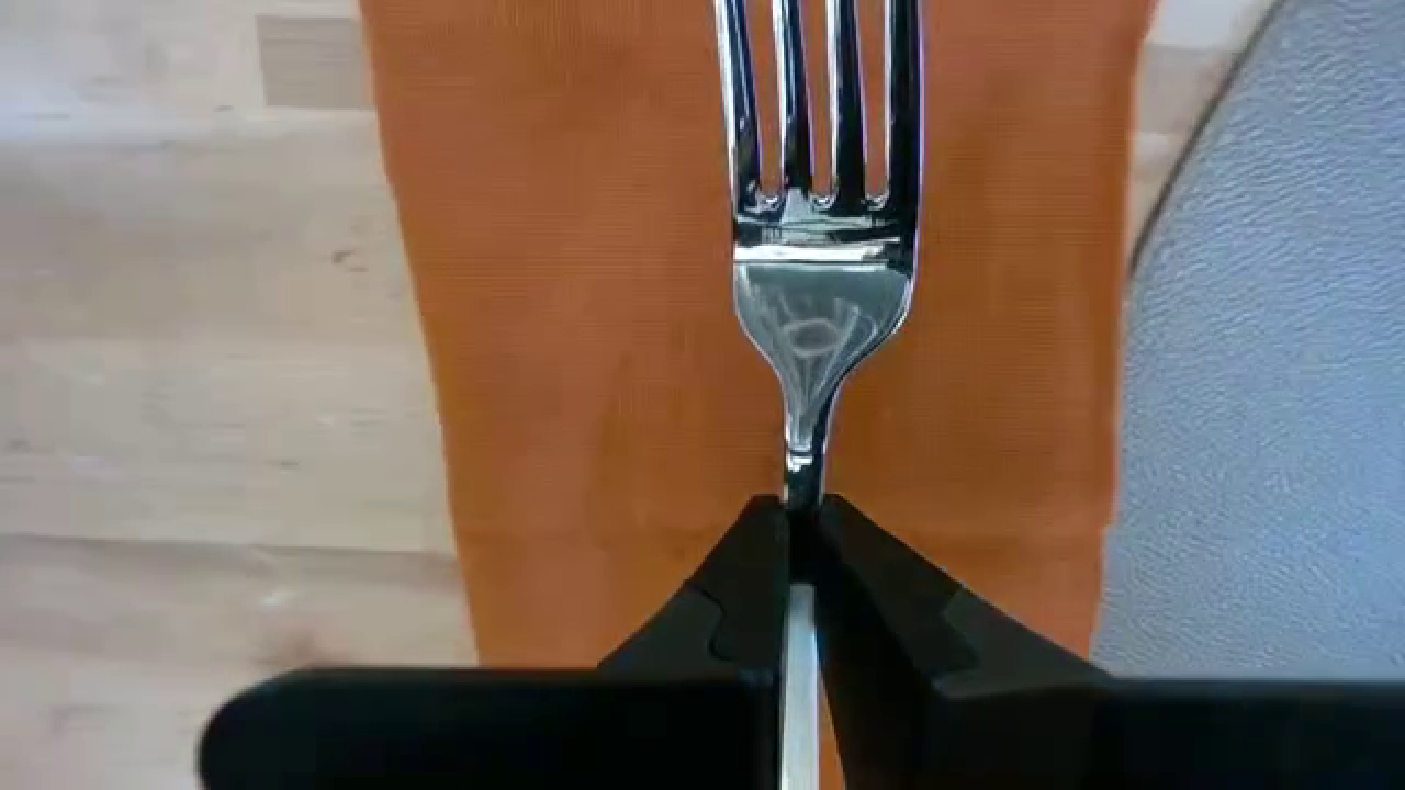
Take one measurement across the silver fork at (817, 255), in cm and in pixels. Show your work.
Actual size ≈ 2.5 cm
Edges: (734, 260), (914, 250)
Apparent size = √((914 - 734)² + (260 - 250)²) = 180 px
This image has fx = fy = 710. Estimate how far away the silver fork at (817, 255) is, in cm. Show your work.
Distance from the camera = focal length · actual size / apparent size = 710 · 2.5 / 180 = 9.9 cm
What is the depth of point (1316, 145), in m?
0.121
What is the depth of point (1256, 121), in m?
0.121
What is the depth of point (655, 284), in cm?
11.8
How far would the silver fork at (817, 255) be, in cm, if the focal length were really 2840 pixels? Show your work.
Distance from the camera = focal length · actual size / apparent size = 2840 · 2.5 / 180 = 39.4 cm
